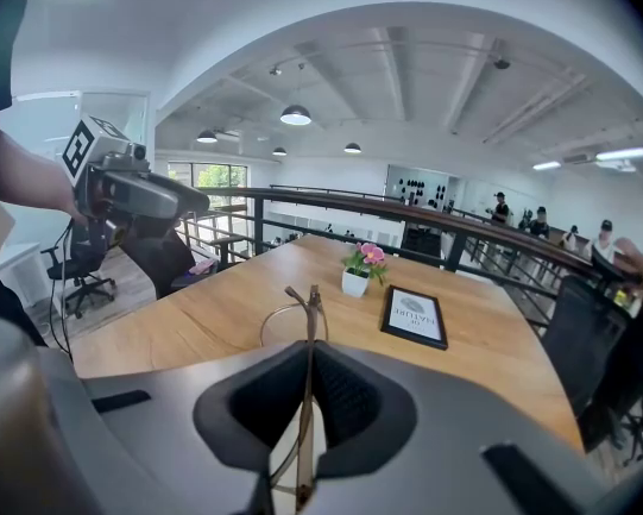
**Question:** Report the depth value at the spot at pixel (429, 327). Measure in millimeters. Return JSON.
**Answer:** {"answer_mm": 376}

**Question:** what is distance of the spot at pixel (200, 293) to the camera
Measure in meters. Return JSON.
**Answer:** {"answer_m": 0.409}

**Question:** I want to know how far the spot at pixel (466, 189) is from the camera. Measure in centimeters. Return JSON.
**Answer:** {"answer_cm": 498.4}

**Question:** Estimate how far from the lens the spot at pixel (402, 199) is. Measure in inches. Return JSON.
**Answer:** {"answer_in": 230.3}

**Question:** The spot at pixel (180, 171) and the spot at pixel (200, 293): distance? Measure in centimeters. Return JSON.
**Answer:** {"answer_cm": 641.1}

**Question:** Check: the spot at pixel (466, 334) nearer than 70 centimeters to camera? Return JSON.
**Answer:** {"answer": true}

